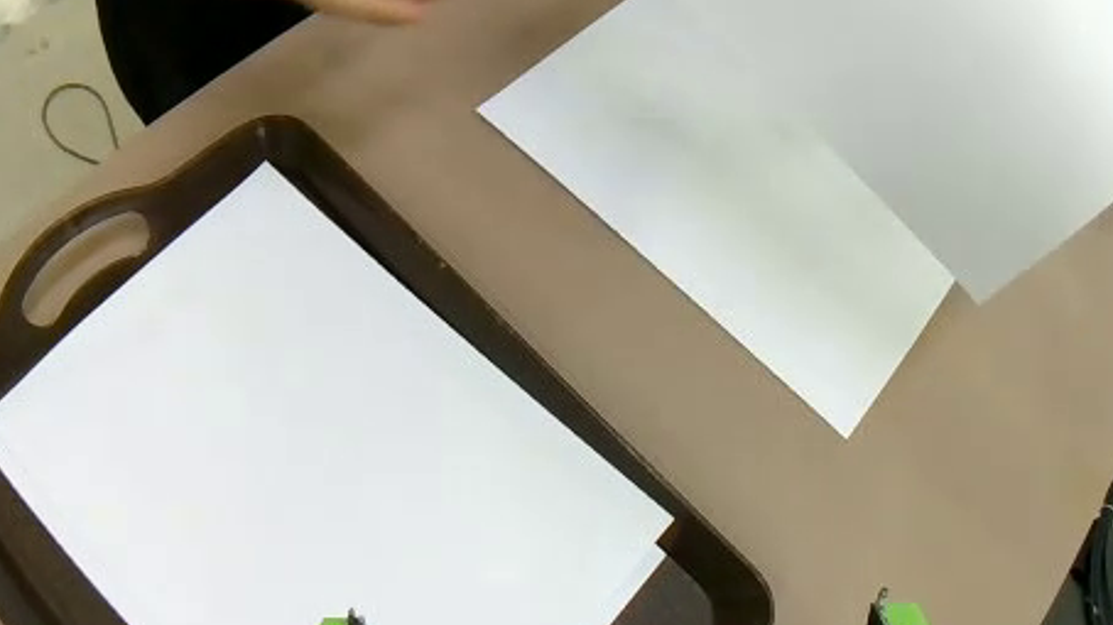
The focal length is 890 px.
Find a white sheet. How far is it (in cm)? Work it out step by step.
Location: (643, 116)
Endpoints: (566, 46), (907, 350)
Apparent span = √((907 - 566)² + (350 - 46)²) = 457 px
Physical span ≈ 29.3 cm
Distance = focal length · physical span / apparent span = 890 · 29.3 / 457 = 57.1 cm
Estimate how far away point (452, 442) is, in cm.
44.2
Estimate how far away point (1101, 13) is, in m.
0.36
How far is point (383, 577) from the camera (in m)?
0.41
